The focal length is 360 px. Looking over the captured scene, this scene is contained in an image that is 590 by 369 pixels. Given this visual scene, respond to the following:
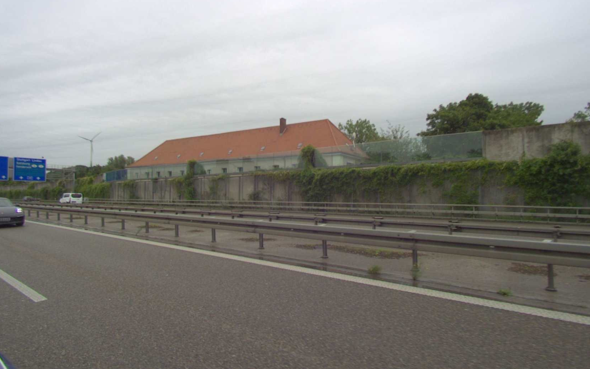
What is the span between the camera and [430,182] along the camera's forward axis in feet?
90.0

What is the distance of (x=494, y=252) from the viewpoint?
5370 mm

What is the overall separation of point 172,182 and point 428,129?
33889 millimetres

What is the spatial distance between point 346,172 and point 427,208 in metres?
7.38

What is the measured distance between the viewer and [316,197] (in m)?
33.4

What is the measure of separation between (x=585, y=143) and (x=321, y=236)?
2261 centimetres

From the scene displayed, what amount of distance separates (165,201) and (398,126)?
34.5m

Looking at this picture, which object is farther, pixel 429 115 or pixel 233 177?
pixel 233 177

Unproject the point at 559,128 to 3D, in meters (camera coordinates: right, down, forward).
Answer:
(16.47, -3.41, 22.75)

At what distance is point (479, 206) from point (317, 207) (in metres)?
13.6

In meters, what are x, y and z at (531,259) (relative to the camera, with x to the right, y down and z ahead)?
(3.31, 1.02, 5.10)

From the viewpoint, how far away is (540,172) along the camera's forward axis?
22618 millimetres

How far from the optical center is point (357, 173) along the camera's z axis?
30.7 metres

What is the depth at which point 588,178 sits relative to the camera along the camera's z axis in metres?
21.4

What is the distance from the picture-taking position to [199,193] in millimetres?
45921

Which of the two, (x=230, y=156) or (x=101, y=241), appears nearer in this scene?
(x=101, y=241)

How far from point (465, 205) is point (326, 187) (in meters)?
11.9

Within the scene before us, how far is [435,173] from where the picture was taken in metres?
26.8

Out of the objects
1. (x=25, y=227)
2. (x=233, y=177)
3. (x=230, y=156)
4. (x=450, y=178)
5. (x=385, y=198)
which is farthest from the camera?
(x=230, y=156)

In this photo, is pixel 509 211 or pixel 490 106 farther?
pixel 490 106

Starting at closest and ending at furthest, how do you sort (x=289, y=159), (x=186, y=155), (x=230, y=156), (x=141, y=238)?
(x=141, y=238), (x=289, y=159), (x=230, y=156), (x=186, y=155)

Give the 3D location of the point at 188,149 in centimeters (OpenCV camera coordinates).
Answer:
(-1877, -594, 6220)

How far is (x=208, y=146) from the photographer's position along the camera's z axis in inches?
2356
